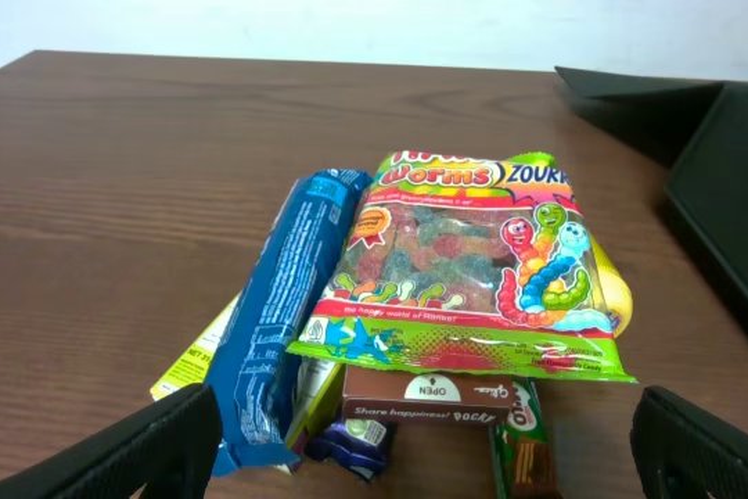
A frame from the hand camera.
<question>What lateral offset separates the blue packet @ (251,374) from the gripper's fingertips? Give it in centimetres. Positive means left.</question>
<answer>6.9</answer>
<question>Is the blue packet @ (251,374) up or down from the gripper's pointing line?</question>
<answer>down</answer>
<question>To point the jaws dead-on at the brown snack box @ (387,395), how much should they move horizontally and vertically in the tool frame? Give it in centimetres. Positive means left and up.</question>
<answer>(1.5, -6.7)</answer>
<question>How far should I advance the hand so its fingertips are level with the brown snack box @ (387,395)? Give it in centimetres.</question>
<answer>7.4</answer>
